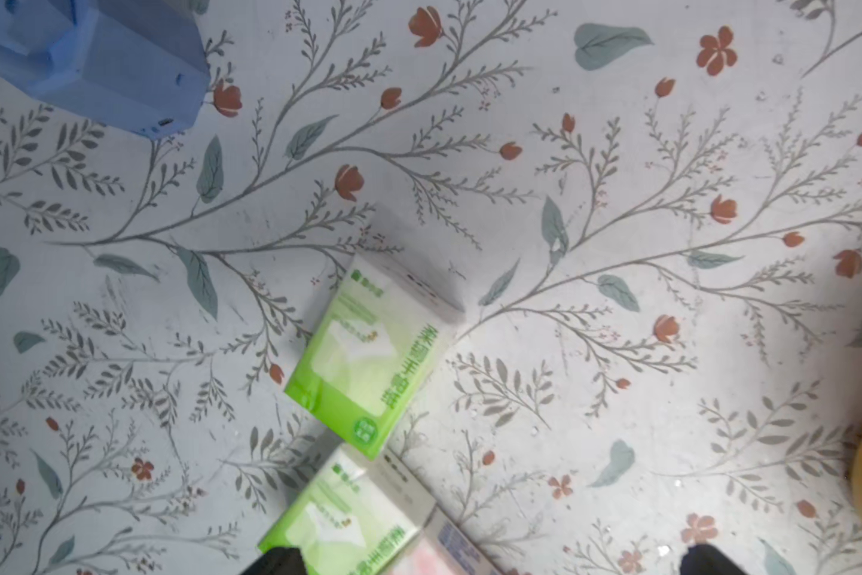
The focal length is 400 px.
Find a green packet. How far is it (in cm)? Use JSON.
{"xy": [360, 509], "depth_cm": 18.8}
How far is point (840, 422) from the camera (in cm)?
18.0
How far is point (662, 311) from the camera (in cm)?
18.4
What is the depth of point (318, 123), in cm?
19.7
